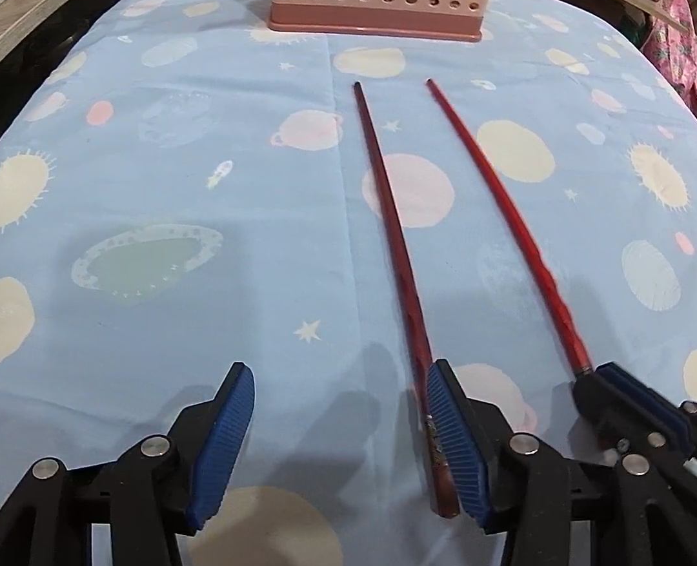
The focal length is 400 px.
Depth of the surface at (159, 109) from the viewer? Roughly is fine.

about 211mm

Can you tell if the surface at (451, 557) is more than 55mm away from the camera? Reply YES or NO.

YES

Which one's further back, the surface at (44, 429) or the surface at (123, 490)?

the surface at (44, 429)

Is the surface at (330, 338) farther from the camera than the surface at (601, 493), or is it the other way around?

the surface at (330, 338)

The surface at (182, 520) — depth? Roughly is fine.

about 63mm

